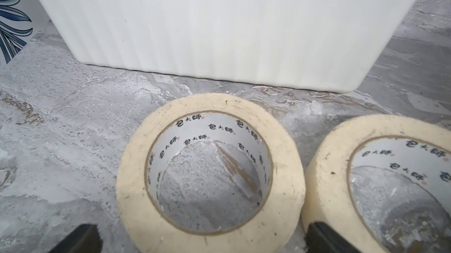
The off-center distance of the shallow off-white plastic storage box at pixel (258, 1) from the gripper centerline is 40 mm right.
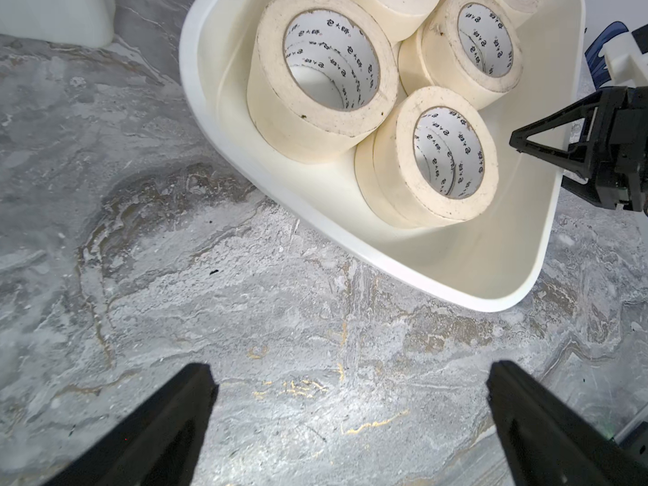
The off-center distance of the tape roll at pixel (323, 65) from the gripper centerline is 25 mm left.
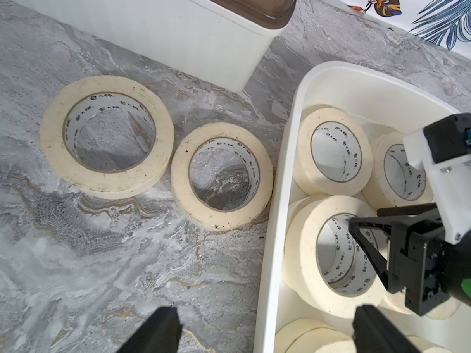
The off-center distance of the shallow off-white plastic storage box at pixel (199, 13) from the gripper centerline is 61 mm left.
